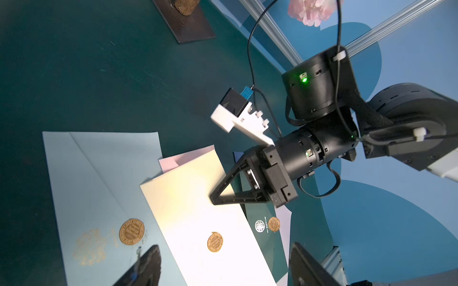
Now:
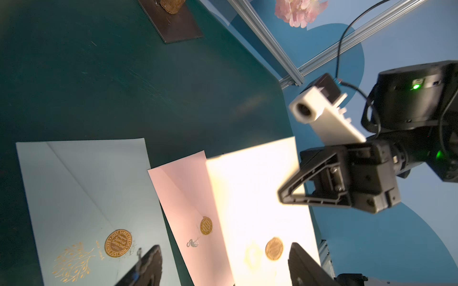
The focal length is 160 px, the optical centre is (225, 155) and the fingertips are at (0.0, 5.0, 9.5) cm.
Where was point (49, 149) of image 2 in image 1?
[71, 139]
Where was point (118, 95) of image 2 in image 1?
[133, 91]
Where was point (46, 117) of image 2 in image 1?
[69, 109]
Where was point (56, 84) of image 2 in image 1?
[77, 80]
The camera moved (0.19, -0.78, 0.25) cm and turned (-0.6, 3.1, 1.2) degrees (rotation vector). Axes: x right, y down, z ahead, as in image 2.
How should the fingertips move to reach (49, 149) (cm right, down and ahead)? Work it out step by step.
In image 1: (71, 139)
Lens distortion: small
Corrected for the turn = (71, 139) rotated by (0.6, -3.1, -1.2) degrees = (53, 140)
Parallax in y = 140 − 149 = -9 px, too small to triangulate
Depth by eye ≈ 15.2 cm
Right of the camera = (x − centre x) × depth / focal length = (49 − 225) × 15.2 / 160 = -16.7 cm
Down from the camera = (y − centre y) × depth / focal length = (149 − 155) × 15.2 / 160 = -0.6 cm
Offset = (right, down, depth) − fingertips = (-16.7, -0.6, 15.2) − (0.0, 5.0, 9.5) = (-16.7, -5.6, 5.7) cm
Is that point where the fingertips would close? no
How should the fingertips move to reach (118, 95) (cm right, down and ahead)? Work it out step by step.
In image 1: (133, 91)
Lens distortion: small
Corrected for the turn = (133, 91) rotated by (0.6, -3.1, -1.2) degrees = (119, 89)
Parallax in y = 89 − 95 = -6 px, too small to triangulate
Depth by eye ≈ 20.9 cm
Right of the camera ≈ -14.0 cm
Down from the camera ≈ -7.3 cm
Offset = (right, down, depth) − fingertips = (-14.0, -7.3, 20.9) − (0.0, 5.0, 9.5) = (-14.0, -12.3, 11.4) cm
Is that point where the fingertips would close? no
